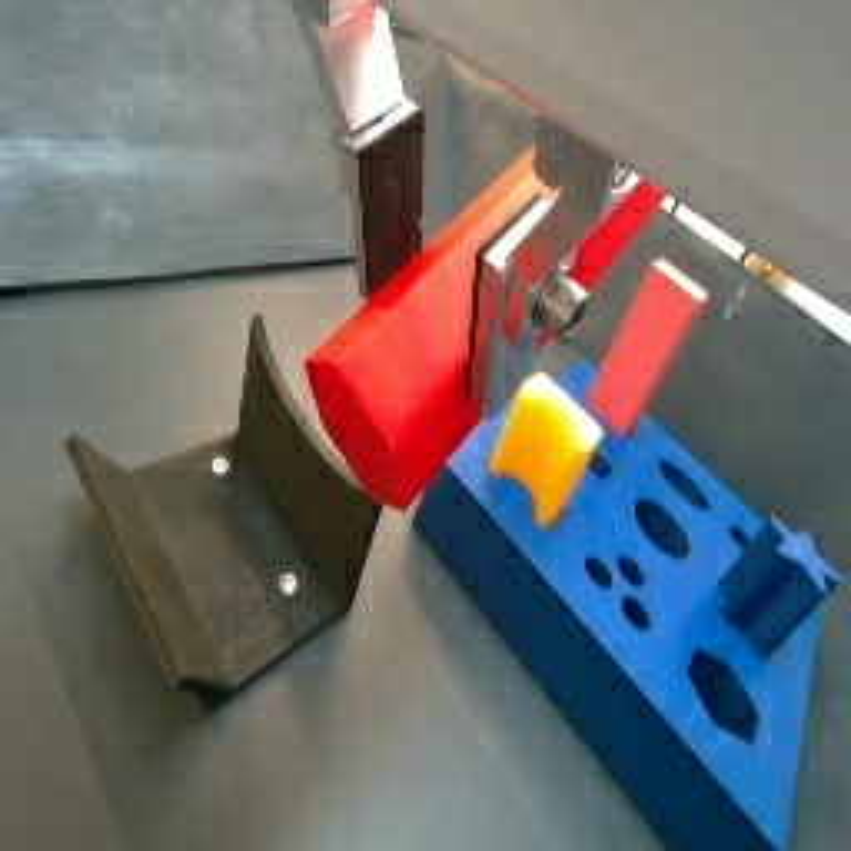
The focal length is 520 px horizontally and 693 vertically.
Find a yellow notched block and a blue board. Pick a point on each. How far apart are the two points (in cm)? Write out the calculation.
Yellow notched block: at (540, 443), depth ≈ 32.2 cm
Blue board: at (663, 616), depth ≈ 30.9 cm
Gap in the image plane ≈ 10.5 cm
Depth gap = 32.2 - 30.9 = 1.3 cm
Distance = sqrt(gap in the image plane^2 + depth gap^2) = sqrt(10.5^2 + 1.3^2) = 10.6 cm
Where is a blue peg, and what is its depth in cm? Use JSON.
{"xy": [782, 576], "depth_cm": 30.4}
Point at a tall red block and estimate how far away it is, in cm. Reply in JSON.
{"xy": [643, 337], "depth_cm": 39.8}
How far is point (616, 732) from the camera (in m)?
0.283
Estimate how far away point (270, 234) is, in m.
0.491
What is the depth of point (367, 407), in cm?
12.1
